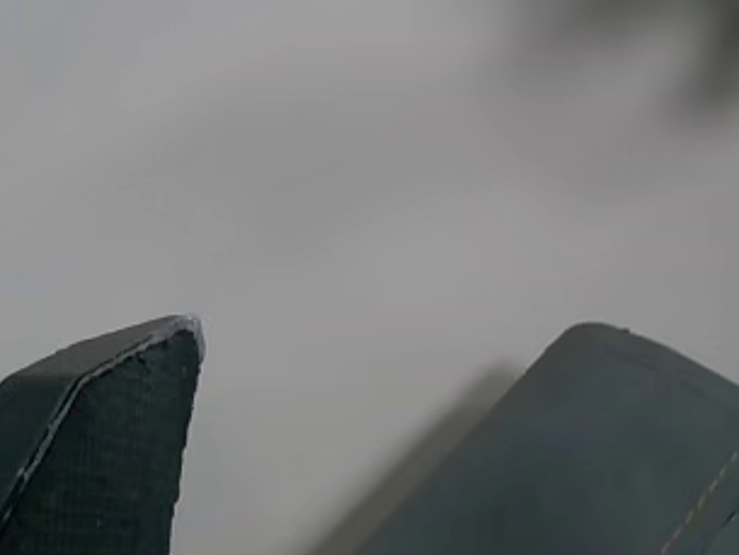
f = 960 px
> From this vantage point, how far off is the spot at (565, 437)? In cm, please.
16.0 cm or so.
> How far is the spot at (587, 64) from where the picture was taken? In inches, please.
Around 10.6 in.
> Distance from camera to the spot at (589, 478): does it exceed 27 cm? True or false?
False
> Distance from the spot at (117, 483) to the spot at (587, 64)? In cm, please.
roughly 21.9 cm
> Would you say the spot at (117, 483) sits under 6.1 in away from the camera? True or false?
True
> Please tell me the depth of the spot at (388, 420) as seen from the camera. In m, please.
Close to 0.204 m.
